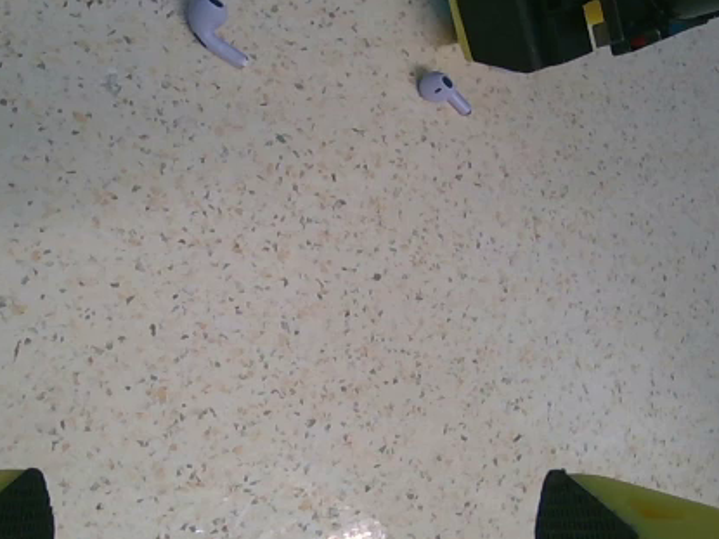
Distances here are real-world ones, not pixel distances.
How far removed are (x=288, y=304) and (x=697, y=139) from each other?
0.31 meters

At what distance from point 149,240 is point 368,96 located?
12.5 centimetres

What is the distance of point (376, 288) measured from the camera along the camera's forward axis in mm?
304

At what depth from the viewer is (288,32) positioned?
292 mm

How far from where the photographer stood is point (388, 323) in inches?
12.04

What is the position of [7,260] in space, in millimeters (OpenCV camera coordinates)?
(-122, -3, 221)

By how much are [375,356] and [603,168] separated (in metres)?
0.19

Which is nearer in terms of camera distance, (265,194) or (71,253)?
(71,253)

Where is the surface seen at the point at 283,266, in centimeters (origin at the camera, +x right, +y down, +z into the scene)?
(-3.2, -0.1, 28.0)

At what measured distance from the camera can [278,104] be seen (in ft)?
0.94

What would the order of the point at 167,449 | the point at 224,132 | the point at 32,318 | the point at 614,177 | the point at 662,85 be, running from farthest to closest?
the point at 662,85, the point at 614,177, the point at 224,132, the point at 167,449, the point at 32,318

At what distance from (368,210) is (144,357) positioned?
11.9 centimetres

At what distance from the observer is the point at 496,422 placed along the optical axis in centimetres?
33.4

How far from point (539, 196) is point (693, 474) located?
0.19m

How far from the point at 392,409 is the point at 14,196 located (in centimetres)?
17.9

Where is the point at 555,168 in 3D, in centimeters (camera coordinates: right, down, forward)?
(10.4, -5.4, 37.6)

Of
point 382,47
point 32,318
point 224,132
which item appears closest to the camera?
point 32,318

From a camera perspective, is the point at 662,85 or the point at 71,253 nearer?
the point at 71,253

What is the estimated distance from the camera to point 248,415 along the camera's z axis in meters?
0.27

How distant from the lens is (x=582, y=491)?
8.6cm

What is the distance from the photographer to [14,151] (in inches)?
8.87

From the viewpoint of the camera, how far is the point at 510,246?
351 mm

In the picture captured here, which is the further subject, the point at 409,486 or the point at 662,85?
the point at 662,85
